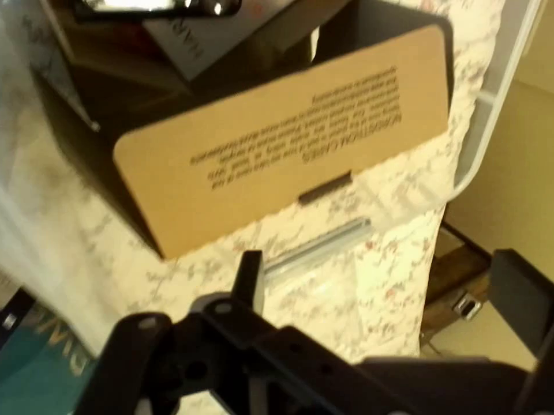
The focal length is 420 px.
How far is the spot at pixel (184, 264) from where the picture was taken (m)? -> 0.654 m.
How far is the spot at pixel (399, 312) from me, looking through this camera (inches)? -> Looks like 47.8 in.
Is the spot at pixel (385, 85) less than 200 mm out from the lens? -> No
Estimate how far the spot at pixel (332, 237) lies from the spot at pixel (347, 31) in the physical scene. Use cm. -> It comes to 23.5 cm.
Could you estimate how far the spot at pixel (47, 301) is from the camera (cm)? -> Somewhere near 27.0 cm.
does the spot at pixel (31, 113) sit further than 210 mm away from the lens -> Yes
